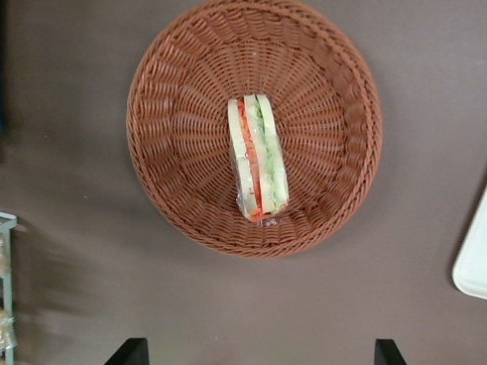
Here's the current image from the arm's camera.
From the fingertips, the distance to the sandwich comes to 25 cm.
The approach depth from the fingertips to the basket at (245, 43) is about 32 cm.
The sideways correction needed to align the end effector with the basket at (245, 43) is 4 cm left.
